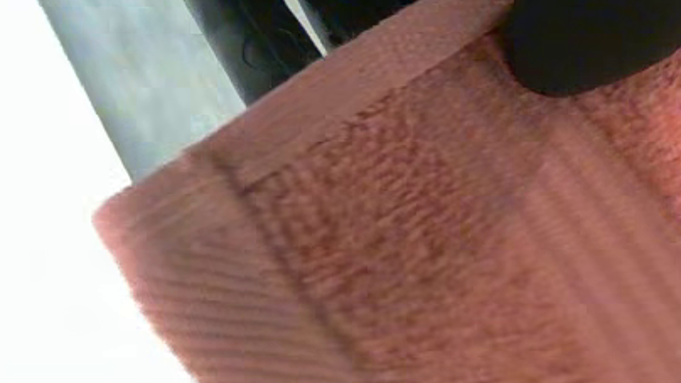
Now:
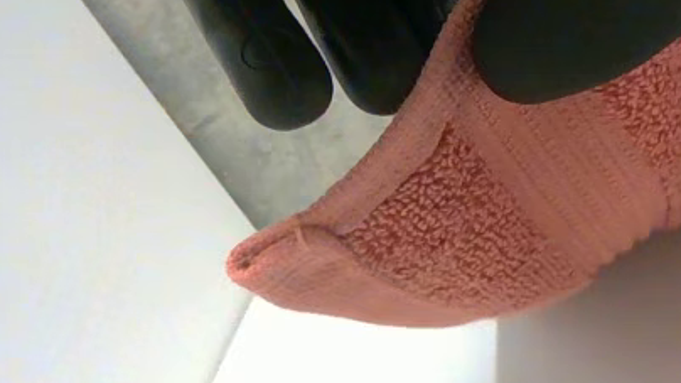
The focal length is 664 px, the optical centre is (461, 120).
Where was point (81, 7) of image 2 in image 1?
[77, 86]
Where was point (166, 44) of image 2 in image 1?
[150, 129]
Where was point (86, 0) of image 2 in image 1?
[82, 77]
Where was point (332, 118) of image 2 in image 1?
hidden
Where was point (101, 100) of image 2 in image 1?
[84, 185]
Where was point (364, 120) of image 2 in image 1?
hidden
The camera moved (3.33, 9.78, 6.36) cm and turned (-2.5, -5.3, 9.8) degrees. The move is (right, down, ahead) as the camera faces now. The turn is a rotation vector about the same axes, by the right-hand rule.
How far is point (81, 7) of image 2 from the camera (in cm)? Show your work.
Match in image 1: (77, 86)
Lens distortion: small
Without the rotation = (77, 86) rotated by (2.5, 5.3, -9.8) degrees = (152, 117)
Disparity in y = 117 - 7 = 110 px
Pixels from centre = 117 - 120 = -3 px
Depth = (focal length × move down - pixels from centre × move ahead) / disparity = (664 × 9.78 - (-3) × 6.36) / 110 = (6493.92 - (-19.08)) / 110 = 6513 / 110 = 59.2 cm
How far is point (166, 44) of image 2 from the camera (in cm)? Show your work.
Match in image 1: (150, 129)
Lens distortion: small
Without the rotation = (150, 129) rotated by (2.5, 5.3, -9.8) degrees = (225, 146)
Disparity in y = 146 - 44 = 102 px
Pixels from centre = 146 - 120 = 26 px
Depth = (focal length × move down - pixels from centre × move ahead) / disparity = (664 × 9.78 - 26 × 6.36) / 102 = (6493.92 - 165.36) / 102 = 6328.56 / 102 = 62.0 cm
